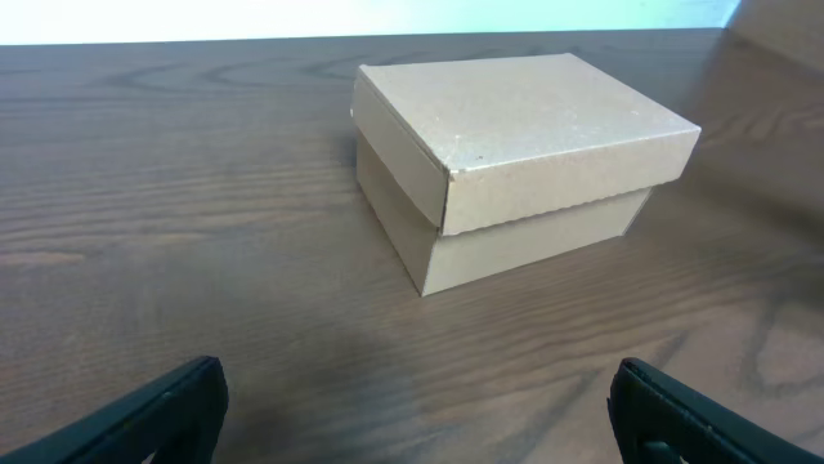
Prompt: How far forward must the end effector still travel before its fingertips come level with the box at <516, 150>? Roughly is fine. Don't use digits.
Response: One hundred fifty-two millimetres.

Prompt: Across and up/down, how far is the box at <516, 150> from where the TCP is pointing? Roughly is fine. Don't use digits.
Response: Fifty-six millimetres to the right; thirteen millimetres up.

